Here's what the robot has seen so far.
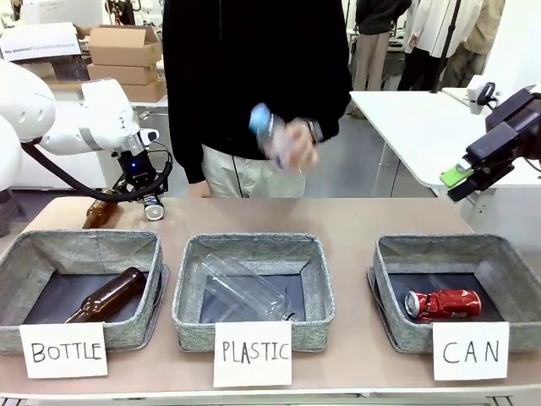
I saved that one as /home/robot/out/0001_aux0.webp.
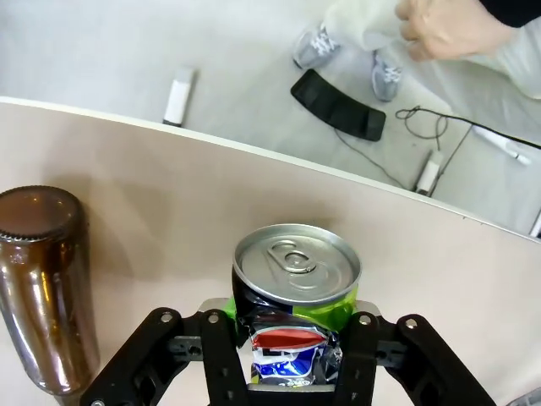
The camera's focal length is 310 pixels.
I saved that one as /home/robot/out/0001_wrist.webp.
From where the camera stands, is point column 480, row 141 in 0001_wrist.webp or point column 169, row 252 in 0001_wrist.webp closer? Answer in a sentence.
That's point column 169, row 252 in 0001_wrist.webp.
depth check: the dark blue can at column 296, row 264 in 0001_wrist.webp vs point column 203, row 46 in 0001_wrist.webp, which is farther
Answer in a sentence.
The more distant is point column 203, row 46 in 0001_wrist.webp.
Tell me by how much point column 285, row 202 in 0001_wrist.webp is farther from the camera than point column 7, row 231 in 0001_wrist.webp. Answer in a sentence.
The gap is 6.1 cm.
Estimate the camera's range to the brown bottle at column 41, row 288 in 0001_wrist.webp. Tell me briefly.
Depth: 9.4 cm.
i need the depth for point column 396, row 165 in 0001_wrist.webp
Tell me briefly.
Maybe 105.9 cm.
